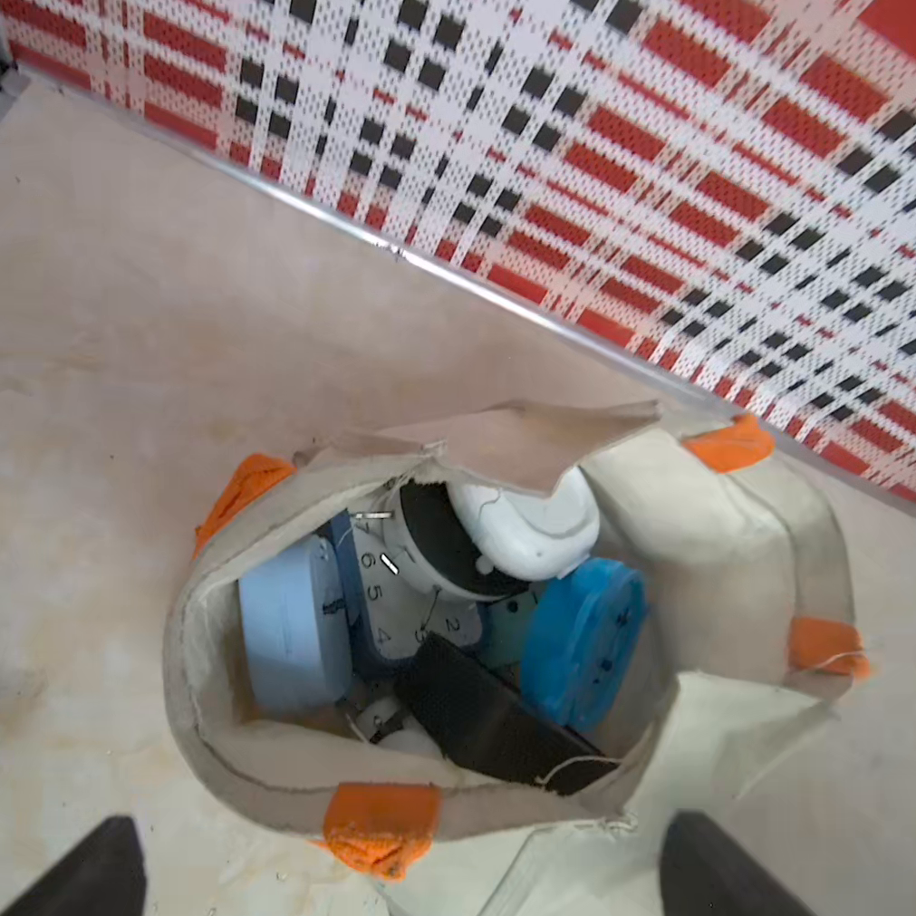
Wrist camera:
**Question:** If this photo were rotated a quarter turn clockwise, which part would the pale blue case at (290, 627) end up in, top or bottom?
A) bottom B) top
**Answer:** B

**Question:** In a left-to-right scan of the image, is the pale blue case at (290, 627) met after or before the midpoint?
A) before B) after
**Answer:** A

